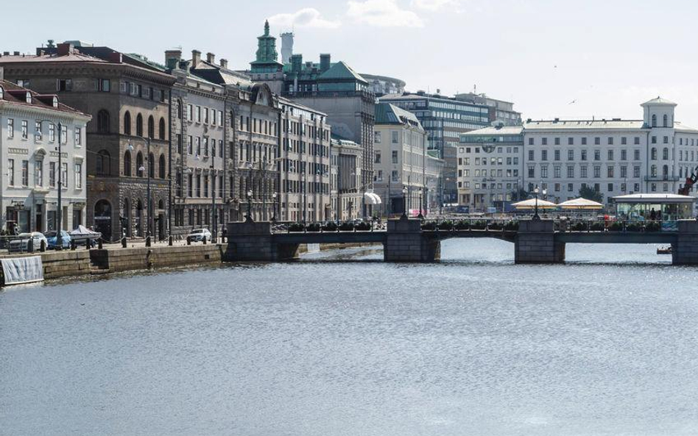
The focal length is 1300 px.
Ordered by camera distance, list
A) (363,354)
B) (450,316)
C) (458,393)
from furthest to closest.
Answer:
(450,316) → (363,354) → (458,393)

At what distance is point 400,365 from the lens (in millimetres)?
56188

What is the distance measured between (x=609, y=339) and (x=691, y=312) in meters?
13.4

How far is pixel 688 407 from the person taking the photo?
46406 mm

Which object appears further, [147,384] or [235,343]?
[235,343]

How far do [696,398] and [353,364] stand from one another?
49.7 ft

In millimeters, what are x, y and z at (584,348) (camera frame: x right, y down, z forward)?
(11163, 6219, 61500)

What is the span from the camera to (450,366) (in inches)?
2201

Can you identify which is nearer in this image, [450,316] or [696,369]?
[696,369]

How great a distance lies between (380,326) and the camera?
70312 mm

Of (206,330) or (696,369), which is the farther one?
(206,330)

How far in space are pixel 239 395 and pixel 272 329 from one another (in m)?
19.4

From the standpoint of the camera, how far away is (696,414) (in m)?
45.2

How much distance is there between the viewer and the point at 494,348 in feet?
202

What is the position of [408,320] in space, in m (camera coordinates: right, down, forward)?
(3.35, 5.79, 73.31)

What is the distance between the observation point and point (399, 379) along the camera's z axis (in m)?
52.6

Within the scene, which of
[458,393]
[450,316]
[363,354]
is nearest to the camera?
[458,393]

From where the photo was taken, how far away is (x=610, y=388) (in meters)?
50.7

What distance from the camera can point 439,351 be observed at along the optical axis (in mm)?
60688

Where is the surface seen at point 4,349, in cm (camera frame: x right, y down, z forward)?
(-1555, 596, 5856)

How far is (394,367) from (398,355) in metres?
3.52

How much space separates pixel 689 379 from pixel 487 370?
8307mm

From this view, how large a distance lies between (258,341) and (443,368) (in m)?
11.9
